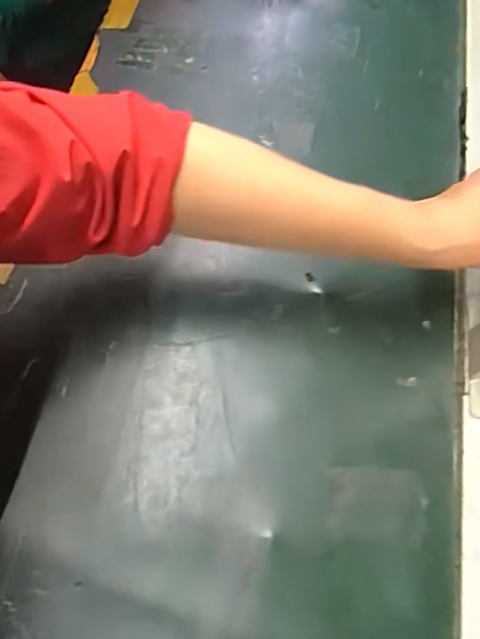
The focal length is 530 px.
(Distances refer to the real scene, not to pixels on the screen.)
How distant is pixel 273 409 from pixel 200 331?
3.32 inches

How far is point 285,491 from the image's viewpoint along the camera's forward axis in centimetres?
40.2

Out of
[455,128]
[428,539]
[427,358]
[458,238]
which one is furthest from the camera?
[455,128]

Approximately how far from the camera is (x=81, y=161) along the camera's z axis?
10.33 inches

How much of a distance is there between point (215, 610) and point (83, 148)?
11.96 inches

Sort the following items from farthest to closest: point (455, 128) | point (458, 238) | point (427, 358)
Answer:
1. point (455, 128)
2. point (427, 358)
3. point (458, 238)

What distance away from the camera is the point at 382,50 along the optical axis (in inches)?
22.56

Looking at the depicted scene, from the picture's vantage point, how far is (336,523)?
0.40m

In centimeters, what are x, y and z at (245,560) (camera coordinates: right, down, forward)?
(0.0, 15.9, 38.0)

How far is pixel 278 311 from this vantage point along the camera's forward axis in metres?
0.45

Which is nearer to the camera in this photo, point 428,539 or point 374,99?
point 428,539

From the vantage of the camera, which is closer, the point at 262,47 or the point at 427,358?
the point at 427,358

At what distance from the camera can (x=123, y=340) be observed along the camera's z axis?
43.0 cm

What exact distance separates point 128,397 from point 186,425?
0.05 meters

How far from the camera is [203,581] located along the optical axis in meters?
0.37

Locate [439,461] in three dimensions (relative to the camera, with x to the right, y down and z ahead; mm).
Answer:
(140, 98, 415)

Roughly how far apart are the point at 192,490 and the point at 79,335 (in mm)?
150

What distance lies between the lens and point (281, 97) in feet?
1.78

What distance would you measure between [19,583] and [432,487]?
29.2cm

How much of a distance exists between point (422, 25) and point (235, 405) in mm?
474

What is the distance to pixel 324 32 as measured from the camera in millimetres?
577

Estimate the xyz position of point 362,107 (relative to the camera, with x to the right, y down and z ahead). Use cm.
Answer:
(12.1, -21.9, 53.9)

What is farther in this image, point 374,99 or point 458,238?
point 374,99
